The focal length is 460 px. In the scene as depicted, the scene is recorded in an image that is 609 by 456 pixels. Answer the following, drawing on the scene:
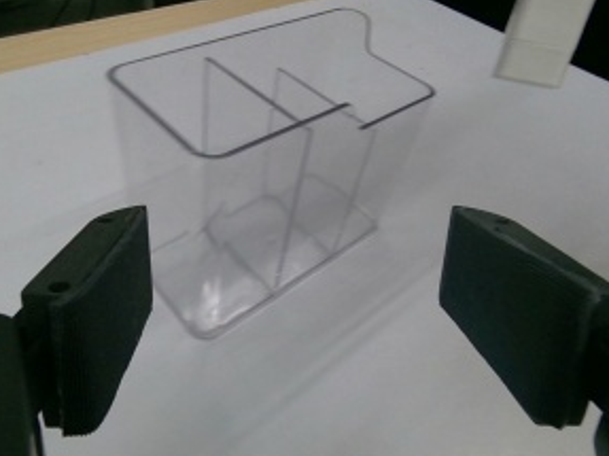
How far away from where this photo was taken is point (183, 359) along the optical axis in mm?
193

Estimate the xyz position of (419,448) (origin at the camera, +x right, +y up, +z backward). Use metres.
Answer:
(0.046, -0.088, -0.187)

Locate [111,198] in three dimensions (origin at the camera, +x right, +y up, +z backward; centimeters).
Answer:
(-10.8, 1.7, -25.0)

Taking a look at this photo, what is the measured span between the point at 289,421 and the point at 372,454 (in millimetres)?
35

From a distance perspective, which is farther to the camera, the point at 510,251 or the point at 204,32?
the point at 204,32

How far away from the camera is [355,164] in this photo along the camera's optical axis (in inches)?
7.74

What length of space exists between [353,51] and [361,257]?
10.5 centimetres

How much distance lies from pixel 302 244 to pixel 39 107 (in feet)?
0.702

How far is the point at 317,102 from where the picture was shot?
8.71 inches

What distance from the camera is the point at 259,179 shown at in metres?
0.152

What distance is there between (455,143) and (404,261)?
5.28 inches

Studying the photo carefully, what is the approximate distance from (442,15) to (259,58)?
398mm

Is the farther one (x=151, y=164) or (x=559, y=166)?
(x=559, y=166)

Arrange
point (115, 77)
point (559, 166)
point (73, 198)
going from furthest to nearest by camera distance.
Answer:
1. point (559, 166)
2. point (73, 198)
3. point (115, 77)

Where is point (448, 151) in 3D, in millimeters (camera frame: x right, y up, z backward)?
(102, 54, -338)

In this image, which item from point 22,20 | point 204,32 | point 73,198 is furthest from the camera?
point 22,20

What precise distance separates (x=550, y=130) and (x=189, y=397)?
1.141 feet

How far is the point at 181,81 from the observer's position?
0.584 feet

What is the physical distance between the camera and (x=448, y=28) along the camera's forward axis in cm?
50.1

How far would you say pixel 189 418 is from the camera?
0.177 metres

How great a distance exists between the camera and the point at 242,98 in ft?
0.678

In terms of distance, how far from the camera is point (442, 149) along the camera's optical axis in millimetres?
339
